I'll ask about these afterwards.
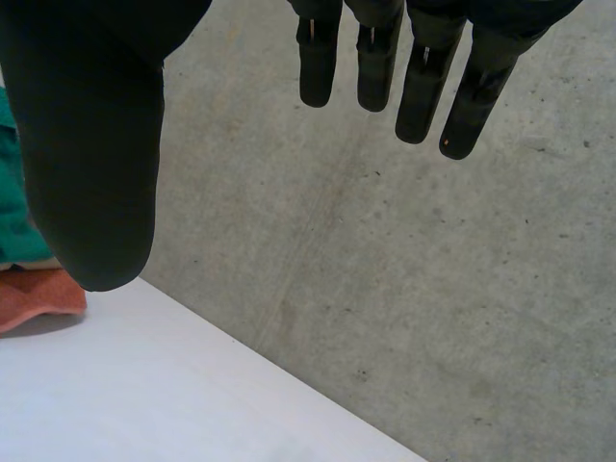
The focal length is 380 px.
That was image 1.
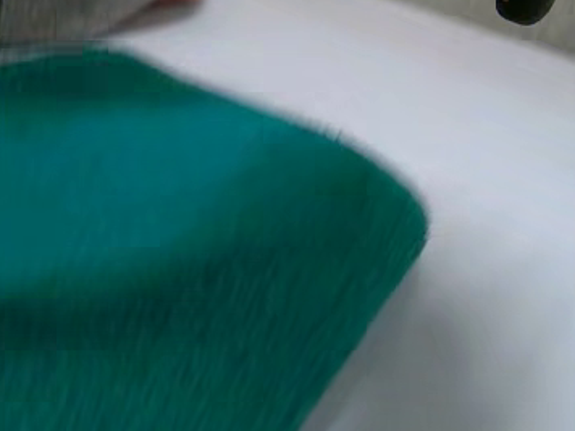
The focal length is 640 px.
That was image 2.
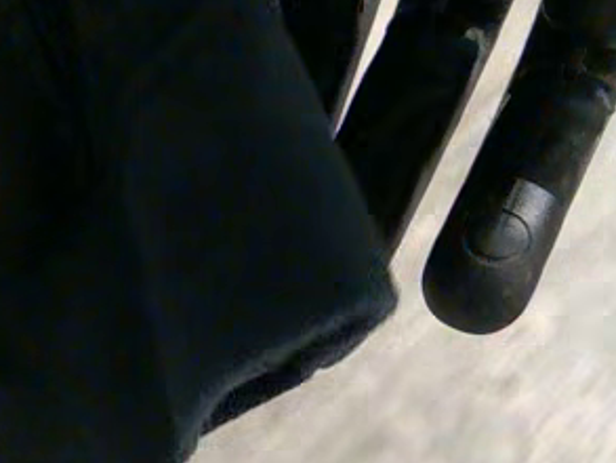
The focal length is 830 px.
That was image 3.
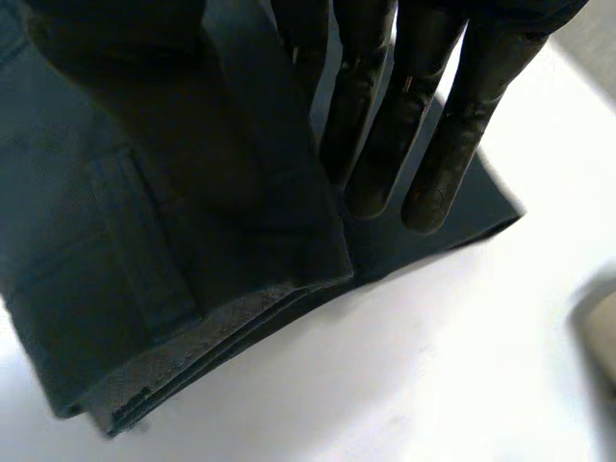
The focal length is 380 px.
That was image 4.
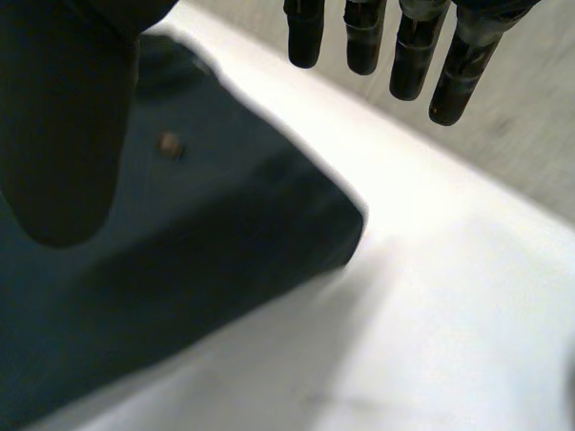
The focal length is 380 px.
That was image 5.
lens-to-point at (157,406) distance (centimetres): 15
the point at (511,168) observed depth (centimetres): 56
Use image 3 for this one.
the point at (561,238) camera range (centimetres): 71
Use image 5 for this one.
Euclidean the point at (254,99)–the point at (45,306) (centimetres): 35
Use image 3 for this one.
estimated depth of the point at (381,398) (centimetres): 69
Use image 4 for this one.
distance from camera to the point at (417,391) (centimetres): 20
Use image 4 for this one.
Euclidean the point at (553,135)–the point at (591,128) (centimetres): 10
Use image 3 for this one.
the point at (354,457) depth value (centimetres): 67
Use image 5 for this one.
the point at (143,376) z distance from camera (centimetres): 16
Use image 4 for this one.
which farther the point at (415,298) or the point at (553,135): point at (553,135)
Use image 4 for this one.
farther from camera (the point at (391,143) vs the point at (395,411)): point at (395,411)
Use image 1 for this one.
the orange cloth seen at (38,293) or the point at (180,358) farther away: point at (180,358)
